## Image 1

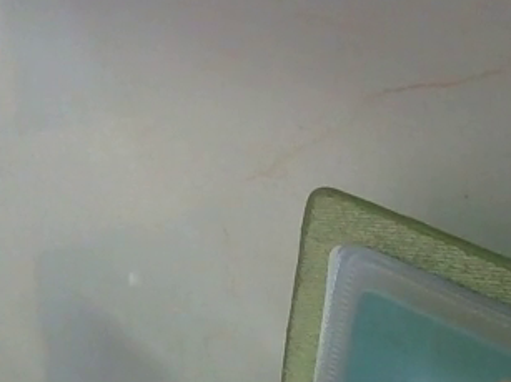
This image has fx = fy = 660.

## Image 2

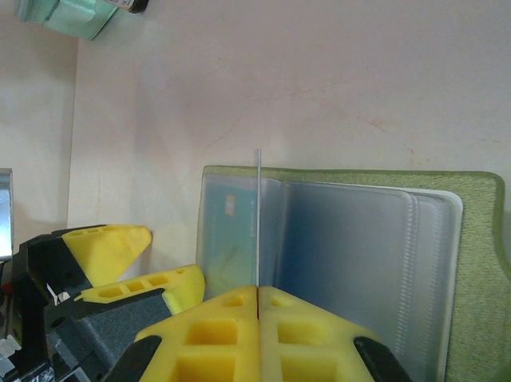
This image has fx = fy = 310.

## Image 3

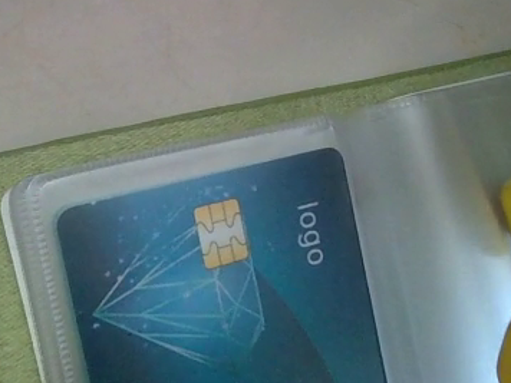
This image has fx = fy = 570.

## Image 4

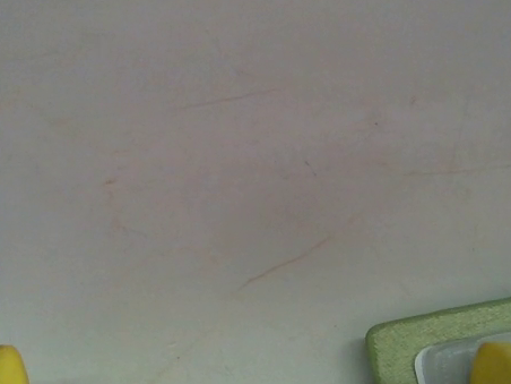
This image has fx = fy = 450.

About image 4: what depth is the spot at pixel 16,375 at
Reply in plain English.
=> Along the camera's viewing axis, the spot at pixel 16,375 is 0.090 m out.
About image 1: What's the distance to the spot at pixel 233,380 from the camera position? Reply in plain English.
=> As far as I can tell, the spot at pixel 233,380 is 0.185 m from the camera.
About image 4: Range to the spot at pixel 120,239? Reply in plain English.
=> As far as I can tell, the spot at pixel 120,239 is 0.115 m from the camera.
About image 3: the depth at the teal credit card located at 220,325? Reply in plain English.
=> The z-distance from the camera to the teal credit card located at 220,325 is 0.100 m.
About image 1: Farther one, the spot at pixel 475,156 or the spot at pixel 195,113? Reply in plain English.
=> Comparing the spot at pixel 195,113 and the spot at pixel 475,156, the more distant object is the spot at pixel 195,113.
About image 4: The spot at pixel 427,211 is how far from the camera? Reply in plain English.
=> The range from the camera to the spot at pixel 427,211 is 0.113 m.
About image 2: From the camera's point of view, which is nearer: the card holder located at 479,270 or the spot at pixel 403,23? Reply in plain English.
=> Comparing how far the card holder located at 479,270 and the spot at pixel 403,23 are from the camera, the nearer is the card holder located at 479,270.
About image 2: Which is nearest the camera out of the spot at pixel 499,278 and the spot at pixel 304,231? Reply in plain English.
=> Of the spot at pixel 499,278 and the spot at pixel 304,231, the one in front from the camera's view is the spot at pixel 499,278.
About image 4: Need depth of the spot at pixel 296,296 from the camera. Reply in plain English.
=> The camera is separated from the spot at pixel 296,296 by 0.112 m.
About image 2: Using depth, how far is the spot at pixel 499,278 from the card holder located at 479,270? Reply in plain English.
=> The straight-line distance between the spot at pixel 499,278 and the card holder located at 479,270 is 0.004 m.
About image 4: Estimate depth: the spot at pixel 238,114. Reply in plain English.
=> As far as I can tell, the spot at pixel 238,114 is 0.117 m from the camera.
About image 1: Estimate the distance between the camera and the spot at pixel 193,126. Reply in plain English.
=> The depth of the spot at pixel 193,126 is 0.171 m.
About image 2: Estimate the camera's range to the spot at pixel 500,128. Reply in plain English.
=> Seen from the camera, the spot at pixel 500,128 lies at a depth of 0.085 m.
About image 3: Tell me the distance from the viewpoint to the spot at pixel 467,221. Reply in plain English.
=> The distance from the camera to the spot at pixel 467,221 is 0.131 m.
